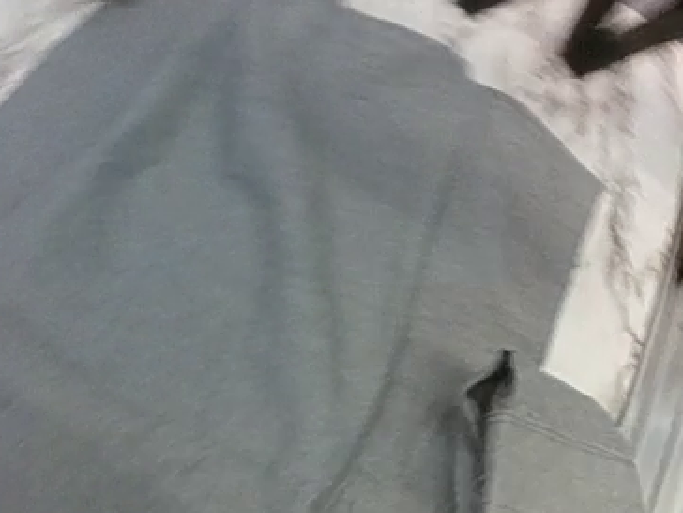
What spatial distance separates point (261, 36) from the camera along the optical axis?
16.58 inches

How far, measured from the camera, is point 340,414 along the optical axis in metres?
0.332

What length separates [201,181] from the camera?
1.206 feet

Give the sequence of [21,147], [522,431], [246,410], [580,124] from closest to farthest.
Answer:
1. [522,431]
2. [246,410]
3. [21,147]
4. [580,124]

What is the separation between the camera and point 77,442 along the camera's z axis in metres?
0.295

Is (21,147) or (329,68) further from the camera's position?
(329,68)

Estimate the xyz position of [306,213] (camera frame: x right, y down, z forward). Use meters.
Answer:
(-0.020, -0.025, 0.373)

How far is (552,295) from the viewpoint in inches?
15.43

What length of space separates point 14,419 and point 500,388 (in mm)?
249

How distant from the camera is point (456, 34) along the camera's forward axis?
0.464m

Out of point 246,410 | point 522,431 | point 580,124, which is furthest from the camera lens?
point 580,124

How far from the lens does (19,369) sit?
0.993ft

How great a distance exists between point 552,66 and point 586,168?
9.4 cm

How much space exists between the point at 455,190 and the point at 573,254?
3.62 inches

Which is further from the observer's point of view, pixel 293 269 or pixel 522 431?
pixel 293 269

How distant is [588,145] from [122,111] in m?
0.332

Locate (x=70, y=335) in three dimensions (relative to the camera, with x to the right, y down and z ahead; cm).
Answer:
(-14.5, 4.2, 31.6)

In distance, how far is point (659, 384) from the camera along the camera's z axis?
1.266 feet

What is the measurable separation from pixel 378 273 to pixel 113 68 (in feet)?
0.719

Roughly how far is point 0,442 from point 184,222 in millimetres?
160

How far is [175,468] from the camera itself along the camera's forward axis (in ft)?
0.990

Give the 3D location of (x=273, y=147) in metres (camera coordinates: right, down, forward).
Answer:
(-0.042, -0.067, 0.386)

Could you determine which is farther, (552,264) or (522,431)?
(552,264)
